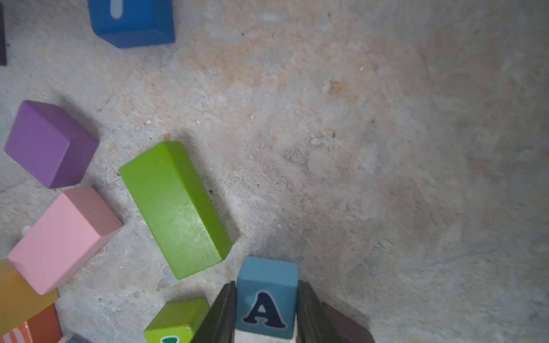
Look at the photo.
I need to move sideways to line up with the green bar at pixel <175, 208>, and the move is 4.6 centimetres to the left.
In the plane perpendicular to the gripper's axis, the tool must move to align with the pink bar at pixel <62, 237> by 11.6 centimetres to the left and 1.3 centimetres up.
Along the gripper's pointing direction, the green bar at pixel <175, 208> lies ahead of the fingertips by 1.6 centimetres.
The approach-axis offset between the TCP and the pink bar at pixel <62, 237> is 2.0 centimetres.
Compared with the jaws, the purple cube is off to the left.
Measured along the approach axis, the fingertips are short of the purple cube by 3.2 centimetres.
In its own frame, the gripper should go toward the block by 0.0 centimetres to the left and 1.2 centimetres up.
